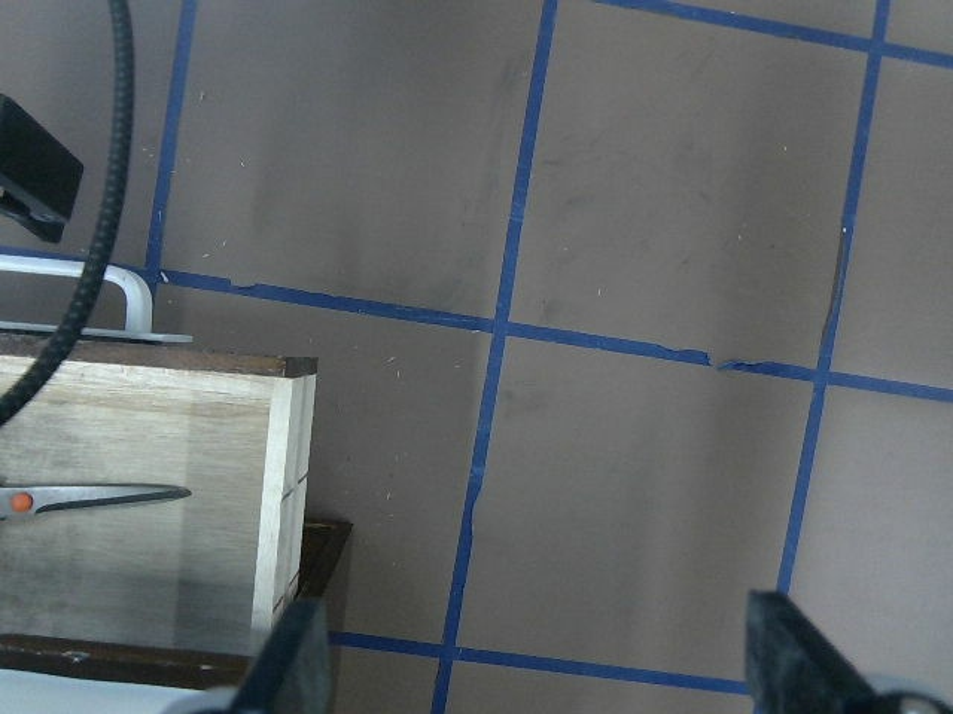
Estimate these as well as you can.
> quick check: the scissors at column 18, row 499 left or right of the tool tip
To grasp the scissors at column 18, row 499, the jaws have to slide left.
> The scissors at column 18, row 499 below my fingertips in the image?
No.
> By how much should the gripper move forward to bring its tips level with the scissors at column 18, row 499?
The gripper's remaining advance to be level with the scissors at column 18, row 499 is 194 mm.
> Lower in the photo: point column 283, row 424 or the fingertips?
In the photo, the fingertips appear lower than point column 283, row 424.
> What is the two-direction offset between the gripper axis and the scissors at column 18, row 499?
The in-plane displacement from the gripper axis to the scissors at column 18, row 499 amounts to 255 mm to the left and 36 mm down.
